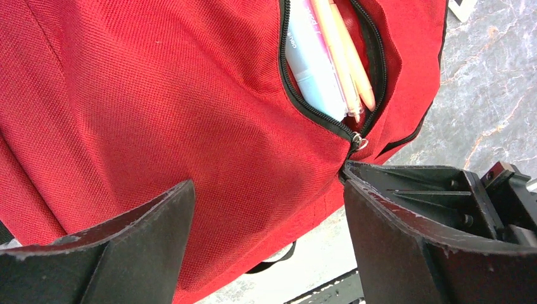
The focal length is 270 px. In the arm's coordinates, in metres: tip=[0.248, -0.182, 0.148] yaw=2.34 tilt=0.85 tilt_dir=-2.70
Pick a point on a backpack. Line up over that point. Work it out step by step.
Backpack: pixel (151, 101)
Where the gripper would land: (263, 183)
Error right in the picture ~ -0.058 m
Error up in the picture ~ 0.045 m
Picture right, in the arm's axes = (cos(yaw), sin(yaw)) = (cos(2.34), sin(2.34)) = (-0.696, 0.718)
Picture up, in the arm's axes = (-sin(yaw), cos(yaw)) = (-0.718, -0.696)
Move = error right * picture right + error up * picture up = -0.058 * (-0.696, 0.718) + 0.045 * (-0.718, -0.696) = (0.008, -0.073) m
Goal = tip + move = (0.248, -0.182) + (0.008, -0.073) = (0.256, -0.255) m
Distance to move = sqrt(0.008**2 + (-0.073)**2) = 0.073 m
Lined up to begin with (within 0.02 m)? 0.073 >= 0.02, so no
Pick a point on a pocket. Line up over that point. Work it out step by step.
Pocket: pixel (347, 130)
Where the gripper would land: (263, 183)
Error right in the picture ~ 0.070 m
Error up in the picture ~ 0.030 m
Picture right, in the arm's axes = (cos(yaw), sin(yaw)) = (cos(2.34), sin(2.34)) = (-0.696, 0.718)
Picture up, in the arm's axes = (-sin(yaw), cos(yaw)) = (-0.718, -0.696)
Move = error right * picture right + error up * picture up = 0.070 * (-0.696, 0.718) + 0.030 * (-0.718, -0.696) = (-0.070, 0.029) m
Goal = tip + move = (0.248, -0.182) + (-0.070, 0.029) = (0.178, -0.153) m
Distance to move = sqrt((-0.070)**2 + 0.029**2) = 0.076 m
Lined up to begin with (within 0.02 m)? 0.076 >= 0.02, so no
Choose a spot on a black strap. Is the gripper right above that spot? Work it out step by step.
Black strap: pixel (285, 256)
Where the gripper would land: (263, 183)
Error right in the picture ~ 0.070 m
Error up in the picture ~ -0.117 m
Picture right, in the arm's axes = (cos(yaw), sin(yaw)) = (cos(2.34), sin(2.34)) = (-0.696, 0.718)
Picture up, in the arm's axes = (-sin(yaw), cos(yaw)) = (-0.718, -0.696)
Move = error right * picture right + error up * picture up = 0.070 * (-0.696, 0.718) + (-0.117) * (-0.718, -0.696) = (0.035, 0.132) m
Goal = tip + move = (0.248, -0.182) + (0.035, 0.132) = (0.283, -0.050) m
Distance to move = sqrt(0.035**2 + 0.132**2) = 0.137 m
Lined up (within 0.02 m)? 0.137 >= 0.02, so no
